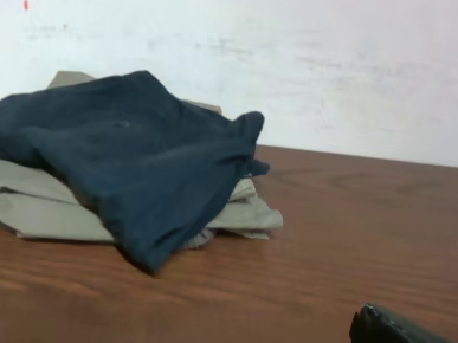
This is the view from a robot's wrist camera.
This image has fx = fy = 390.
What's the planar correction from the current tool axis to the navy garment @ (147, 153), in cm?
left: 2.5, then down: 6.5

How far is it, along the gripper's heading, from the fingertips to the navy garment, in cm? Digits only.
29.3

